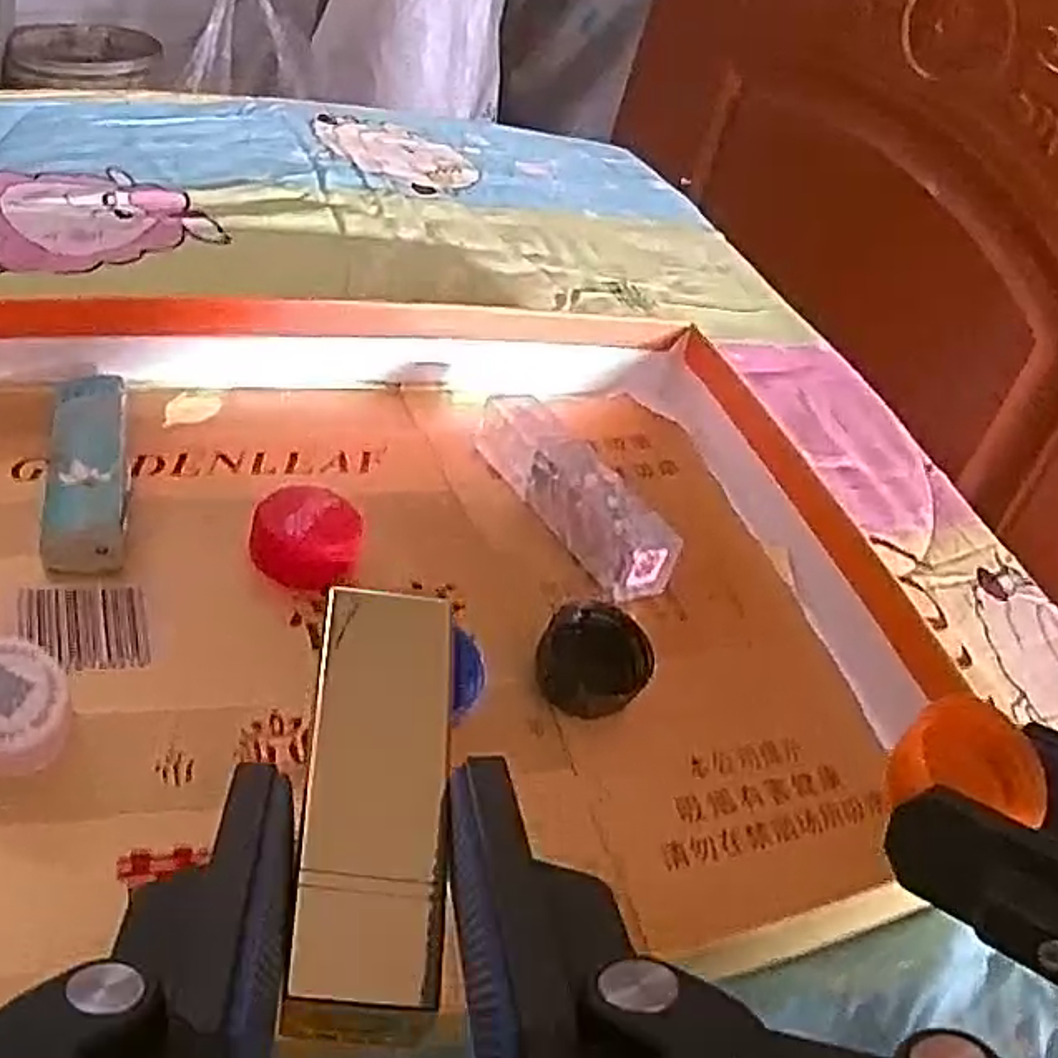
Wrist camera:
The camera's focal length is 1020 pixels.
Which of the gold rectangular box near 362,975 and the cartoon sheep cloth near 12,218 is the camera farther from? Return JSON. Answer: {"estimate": "cartoon sheep cloth"}
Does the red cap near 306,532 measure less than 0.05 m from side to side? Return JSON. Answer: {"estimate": true}
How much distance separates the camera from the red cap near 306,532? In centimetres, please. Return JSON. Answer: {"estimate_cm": 26.3}
